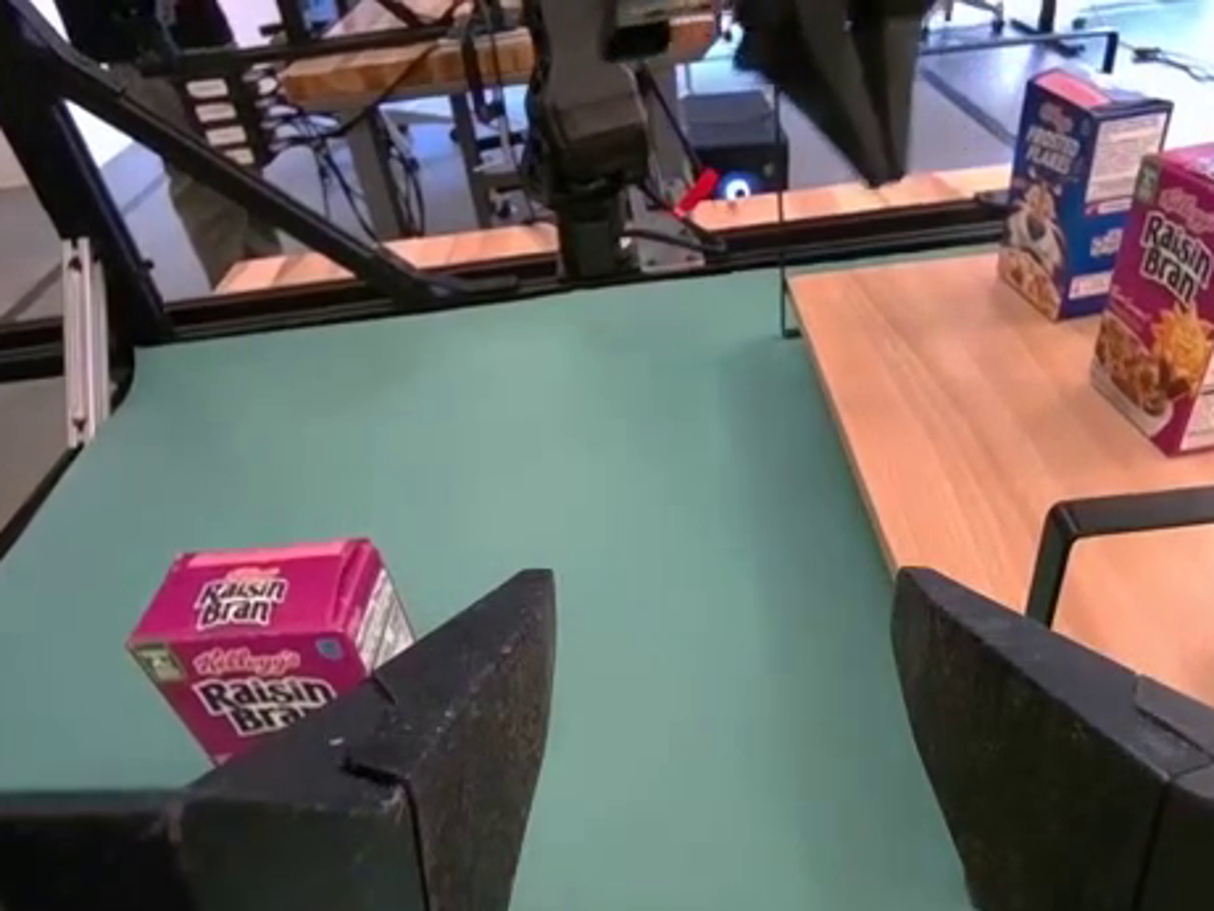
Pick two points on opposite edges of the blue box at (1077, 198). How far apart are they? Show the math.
Real size ~ 12.5 cm
Endpoints: (1054, 318), (1100, 85)
Size in pixels = sqrt((1100 - 1054)**2 + (318 - 85)**2) = 237 px
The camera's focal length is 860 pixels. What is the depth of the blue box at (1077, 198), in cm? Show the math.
Depth = focal length * real size / size in pixels = 860 * 12.5 / 237 = 45.4 cm
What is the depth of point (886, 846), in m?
0.314
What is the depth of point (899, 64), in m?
0.315
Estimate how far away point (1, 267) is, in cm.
293.9
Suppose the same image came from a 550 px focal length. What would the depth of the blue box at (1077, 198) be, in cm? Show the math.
Depth = focal length * real size / size in pixels = 550 * 12.5 / 237 = 29.0 cm
